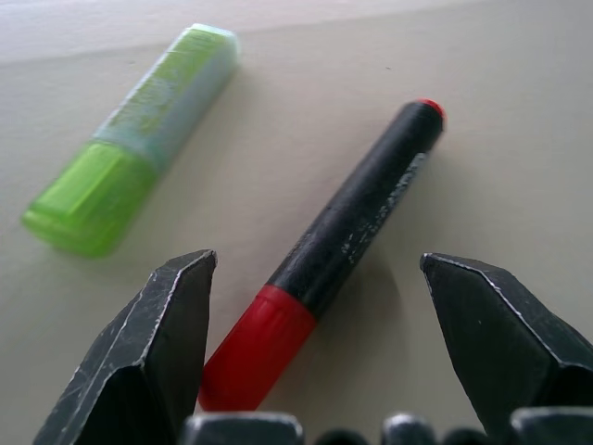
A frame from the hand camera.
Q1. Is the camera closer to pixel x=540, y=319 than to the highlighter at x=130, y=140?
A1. Yes.

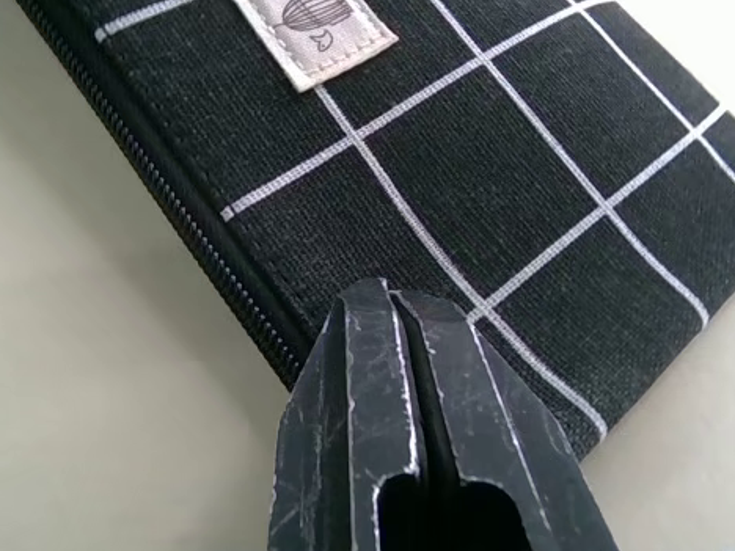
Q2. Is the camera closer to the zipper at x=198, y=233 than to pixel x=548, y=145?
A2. Yes.

